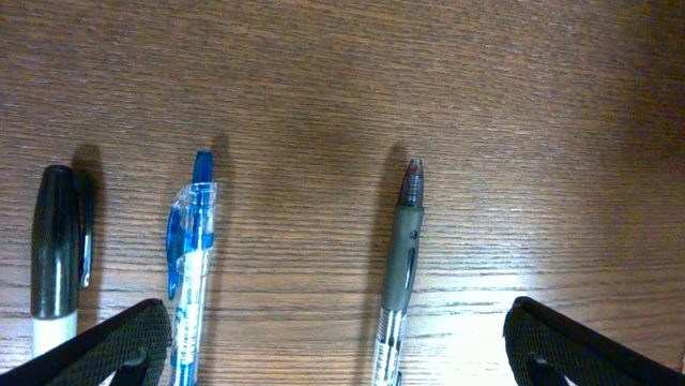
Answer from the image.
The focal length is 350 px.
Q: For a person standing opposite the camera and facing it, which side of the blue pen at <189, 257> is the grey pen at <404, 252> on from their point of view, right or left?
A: Left.
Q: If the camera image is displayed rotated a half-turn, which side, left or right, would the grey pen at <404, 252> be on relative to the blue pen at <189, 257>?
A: Left.
